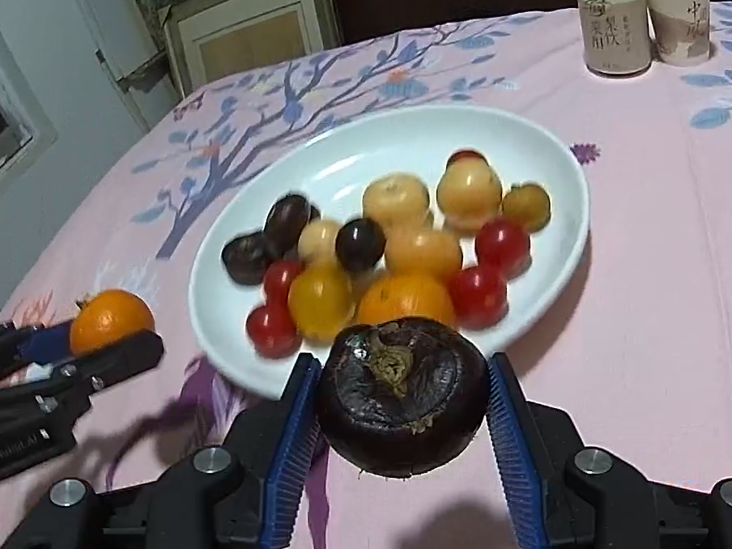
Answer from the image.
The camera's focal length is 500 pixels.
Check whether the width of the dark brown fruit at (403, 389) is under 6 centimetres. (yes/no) Yes.
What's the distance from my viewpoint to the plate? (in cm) 39.4 centimetres.
